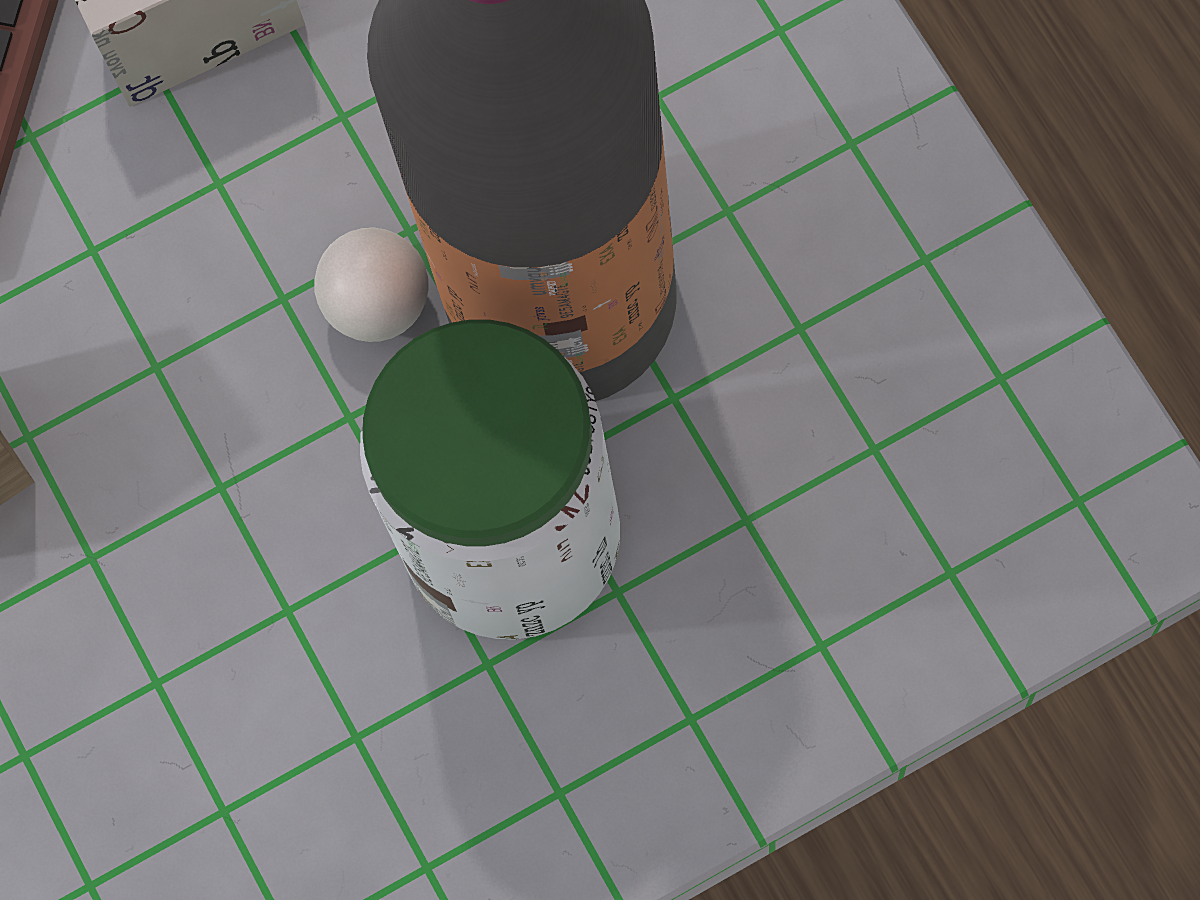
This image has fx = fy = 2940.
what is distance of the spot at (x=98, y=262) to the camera 1.138 metres
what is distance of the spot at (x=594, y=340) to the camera 1.044 metres
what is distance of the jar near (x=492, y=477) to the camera 0.955 metres
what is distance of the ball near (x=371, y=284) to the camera 1.085 metres
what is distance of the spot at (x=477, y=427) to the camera 0.960 metres
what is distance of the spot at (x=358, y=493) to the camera 1.106 metres
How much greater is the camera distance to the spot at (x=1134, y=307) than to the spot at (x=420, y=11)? 1.209 metres
